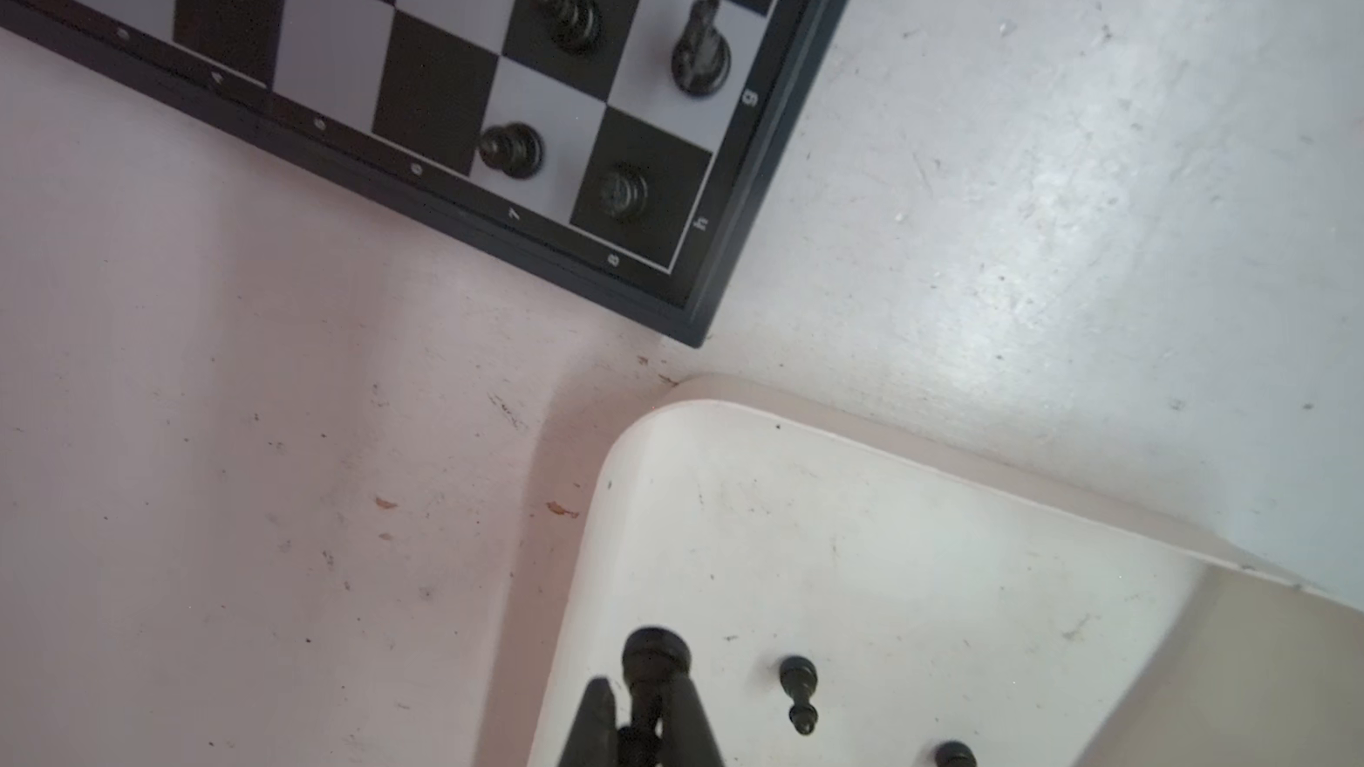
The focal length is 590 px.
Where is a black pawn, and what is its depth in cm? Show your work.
Location: (508, 147)
Edge pixels: (482, 134), (542, 161)
Size in the image = √((542 - 482)² + (161 - 134)²) = 66 px
Real size ≈ 1.5 cm
Depth = focal length × real size / size in the image = 590 × 1.5 / 66 = 13.4 cm
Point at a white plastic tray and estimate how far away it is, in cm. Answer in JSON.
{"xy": [1176, 707], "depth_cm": 16.8}
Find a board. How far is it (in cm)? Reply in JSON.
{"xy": [316, 5], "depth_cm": 14.0}
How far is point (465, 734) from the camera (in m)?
0.23
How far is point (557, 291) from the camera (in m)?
0.17
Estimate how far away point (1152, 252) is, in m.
0.15
